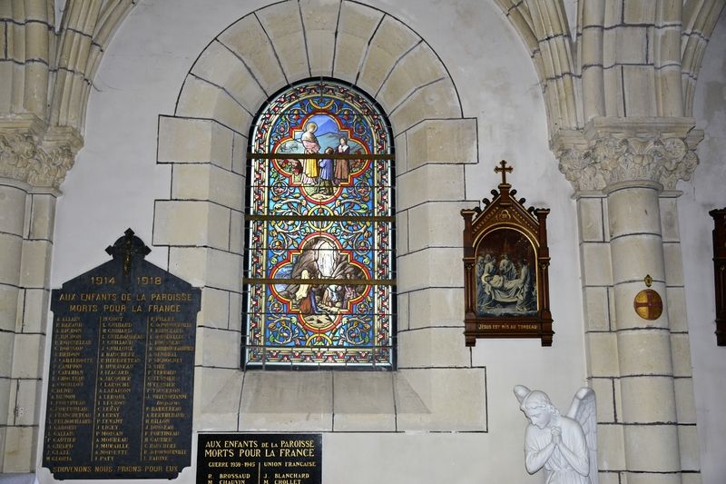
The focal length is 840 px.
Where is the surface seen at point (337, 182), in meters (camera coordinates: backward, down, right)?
(-7.83, -0.56, -0.24)

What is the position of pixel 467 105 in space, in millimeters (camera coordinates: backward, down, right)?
(-7375, -1190, 916)

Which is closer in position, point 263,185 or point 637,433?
point 637,433

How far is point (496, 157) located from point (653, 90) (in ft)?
4.51

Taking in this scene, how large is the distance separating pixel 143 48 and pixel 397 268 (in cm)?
296

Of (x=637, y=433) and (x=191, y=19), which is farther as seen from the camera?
(x=191, y=19)

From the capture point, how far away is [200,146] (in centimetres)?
725

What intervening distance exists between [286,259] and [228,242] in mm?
581

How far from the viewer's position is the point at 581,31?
7074 mm

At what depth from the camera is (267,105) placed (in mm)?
8062

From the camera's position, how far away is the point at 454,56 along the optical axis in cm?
751

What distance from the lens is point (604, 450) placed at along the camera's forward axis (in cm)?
655

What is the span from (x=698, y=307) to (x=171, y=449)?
14.3 feet

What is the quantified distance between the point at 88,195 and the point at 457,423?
11.7 ft

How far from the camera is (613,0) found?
6.92 meters

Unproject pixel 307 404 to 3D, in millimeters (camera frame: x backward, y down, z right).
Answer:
(-6855, 1320, -453)

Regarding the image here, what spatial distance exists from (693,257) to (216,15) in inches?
182

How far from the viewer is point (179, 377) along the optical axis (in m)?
6.73

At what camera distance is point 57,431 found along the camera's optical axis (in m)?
6.57

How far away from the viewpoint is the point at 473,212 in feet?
23.1
